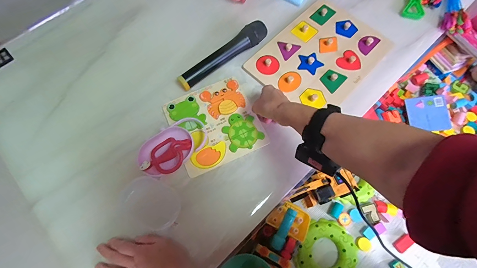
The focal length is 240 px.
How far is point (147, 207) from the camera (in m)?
0.448
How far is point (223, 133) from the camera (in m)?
0.510
